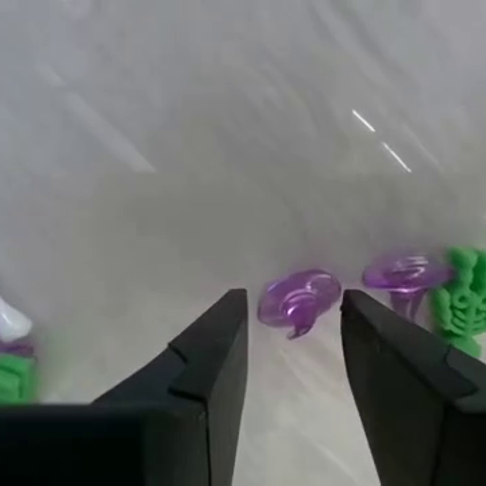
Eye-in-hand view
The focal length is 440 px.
If someone pokes the left side of the green skeleton seen at (x=469, y=303) from the camera's perspective, does it slide closer or farther with respect to the purple trinket seen at (x=299, y=300)?
Answer:
farther
If you listed the objects in the order a Hebrew reader scans a line, which comes first, the purple trinket seen at (x=299, y=300) or the green skeleton seen at (x=469, y=303)?
Answer:
the green skeleton
